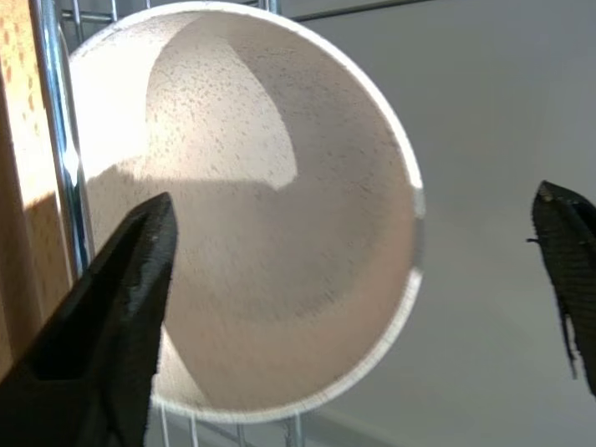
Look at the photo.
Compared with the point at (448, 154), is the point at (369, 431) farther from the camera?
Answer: yes
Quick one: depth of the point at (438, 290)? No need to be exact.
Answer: about 26 cm
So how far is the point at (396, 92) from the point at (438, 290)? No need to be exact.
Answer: about 10 cm
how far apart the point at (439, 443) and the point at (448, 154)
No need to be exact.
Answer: about 15 cm
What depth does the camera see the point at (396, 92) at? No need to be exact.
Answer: about 25 cm
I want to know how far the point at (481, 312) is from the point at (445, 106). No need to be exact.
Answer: about 10 cm
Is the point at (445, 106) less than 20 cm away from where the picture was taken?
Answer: no
